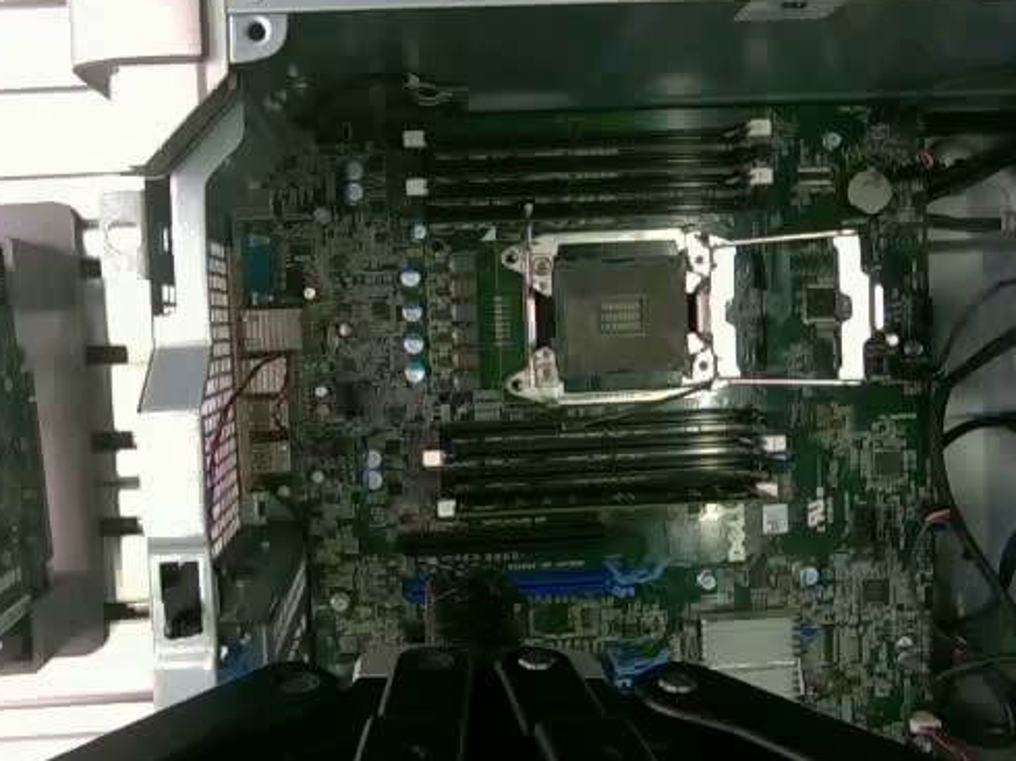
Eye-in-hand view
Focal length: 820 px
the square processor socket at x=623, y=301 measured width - 6.0 cm
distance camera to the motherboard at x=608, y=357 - 36.0 cm
